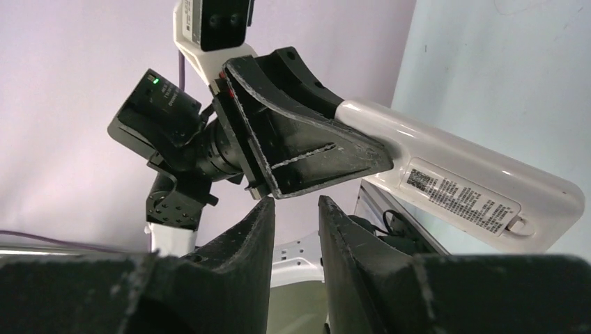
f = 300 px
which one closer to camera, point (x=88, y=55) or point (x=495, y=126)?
Point (x=495, y=126) is closer to the camera.
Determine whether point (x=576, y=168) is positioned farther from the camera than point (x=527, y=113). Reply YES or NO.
NO
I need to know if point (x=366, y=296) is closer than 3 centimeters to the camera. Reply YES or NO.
NO
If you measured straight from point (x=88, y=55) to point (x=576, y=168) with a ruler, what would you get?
It's about 78.4 centimeters.
